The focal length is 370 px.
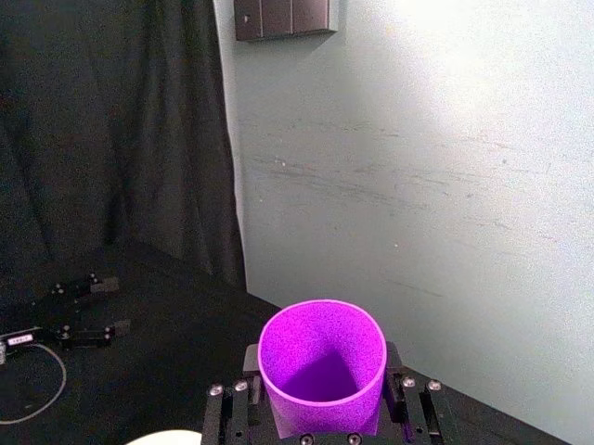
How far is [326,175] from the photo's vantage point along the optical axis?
850 millimetres

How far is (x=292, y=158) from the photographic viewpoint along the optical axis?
0.898m

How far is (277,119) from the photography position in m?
0.895

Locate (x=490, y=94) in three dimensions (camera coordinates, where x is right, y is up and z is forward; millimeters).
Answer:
(321, 213, 599)

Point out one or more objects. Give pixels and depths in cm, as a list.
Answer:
- cup (321, 364): 16.6 cm

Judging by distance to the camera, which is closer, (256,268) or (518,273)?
(518,273)

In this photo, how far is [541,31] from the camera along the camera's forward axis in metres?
0.537

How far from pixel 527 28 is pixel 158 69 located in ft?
2.458

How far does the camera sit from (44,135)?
0.755m

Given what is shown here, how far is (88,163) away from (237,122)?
1.236 feet

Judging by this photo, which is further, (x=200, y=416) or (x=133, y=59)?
(x=133, y=59)

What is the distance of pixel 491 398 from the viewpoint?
753mm

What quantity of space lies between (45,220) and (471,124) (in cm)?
88.9

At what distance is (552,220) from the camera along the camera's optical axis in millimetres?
593

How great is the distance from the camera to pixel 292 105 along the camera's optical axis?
855mm

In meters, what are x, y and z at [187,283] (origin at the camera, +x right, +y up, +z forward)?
(-0.213, -0.118, 0.717)

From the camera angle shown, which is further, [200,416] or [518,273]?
[518,273]

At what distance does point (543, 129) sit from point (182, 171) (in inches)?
30.92
